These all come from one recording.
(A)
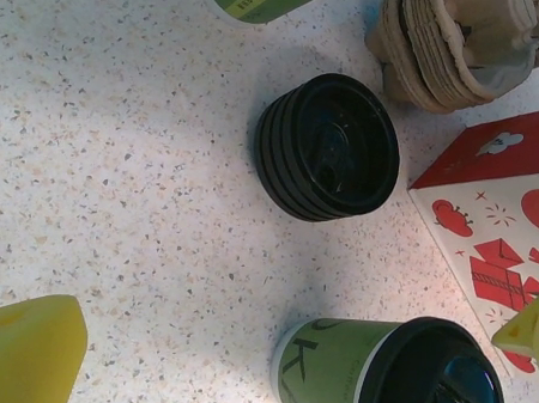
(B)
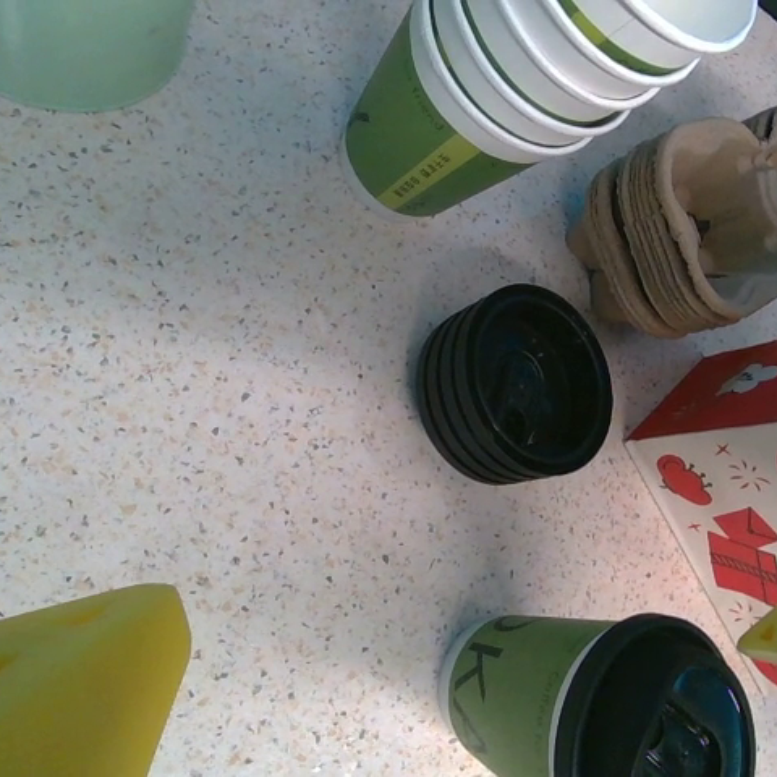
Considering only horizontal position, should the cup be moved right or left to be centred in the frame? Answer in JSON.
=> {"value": "left"}
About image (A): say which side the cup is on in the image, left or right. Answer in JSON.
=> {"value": "right"}
